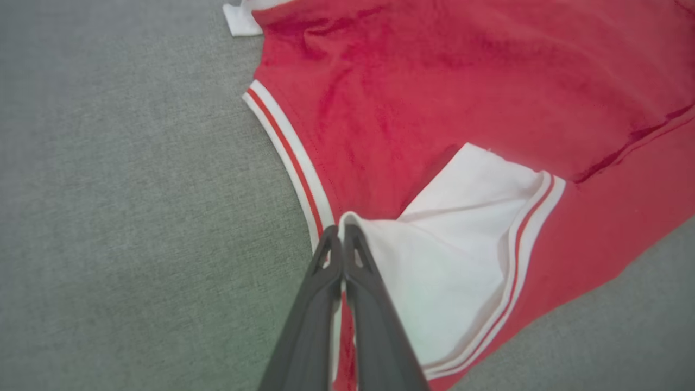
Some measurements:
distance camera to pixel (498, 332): 13.9 cm.
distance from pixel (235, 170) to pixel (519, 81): 19.7 cm.
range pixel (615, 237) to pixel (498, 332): 10.2 cm.
